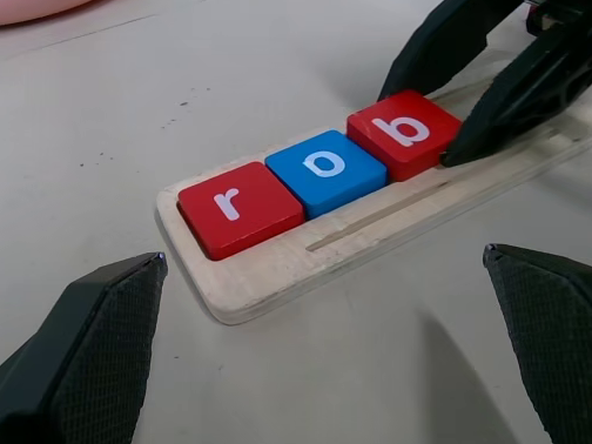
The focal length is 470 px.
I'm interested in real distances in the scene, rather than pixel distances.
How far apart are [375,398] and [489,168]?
92mm

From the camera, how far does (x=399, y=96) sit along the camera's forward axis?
172 mm

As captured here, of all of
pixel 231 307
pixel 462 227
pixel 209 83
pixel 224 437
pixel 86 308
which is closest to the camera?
pixel 86 308

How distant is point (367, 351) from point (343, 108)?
0.12 meters

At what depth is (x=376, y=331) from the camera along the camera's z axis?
0.12 m

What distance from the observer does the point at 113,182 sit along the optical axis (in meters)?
0.17

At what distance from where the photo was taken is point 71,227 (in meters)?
0.15

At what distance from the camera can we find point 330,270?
13.2 centimetres

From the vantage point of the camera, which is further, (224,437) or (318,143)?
(318,143)

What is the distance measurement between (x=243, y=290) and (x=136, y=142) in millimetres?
94

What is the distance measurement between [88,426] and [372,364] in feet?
0.22

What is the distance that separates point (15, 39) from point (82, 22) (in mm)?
41

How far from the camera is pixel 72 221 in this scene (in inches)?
6.09

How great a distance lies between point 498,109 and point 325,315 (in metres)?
0.08

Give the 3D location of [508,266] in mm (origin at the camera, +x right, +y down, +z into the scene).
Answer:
(42, 9, 92)

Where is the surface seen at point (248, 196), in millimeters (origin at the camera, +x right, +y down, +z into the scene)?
(-15, -8, 146)

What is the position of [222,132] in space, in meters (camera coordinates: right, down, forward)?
(-0.030, -0.037, 0.190)

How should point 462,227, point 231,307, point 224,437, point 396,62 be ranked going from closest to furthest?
1. point 224,437
2. point 231,307
3. point 462,227
4. point 396,62

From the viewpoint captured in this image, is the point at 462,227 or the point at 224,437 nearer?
the point at 224,437

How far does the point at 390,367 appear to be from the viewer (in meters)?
0.11

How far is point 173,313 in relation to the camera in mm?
126

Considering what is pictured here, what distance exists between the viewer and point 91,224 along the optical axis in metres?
0.15

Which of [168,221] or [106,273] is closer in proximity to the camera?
[106,273]
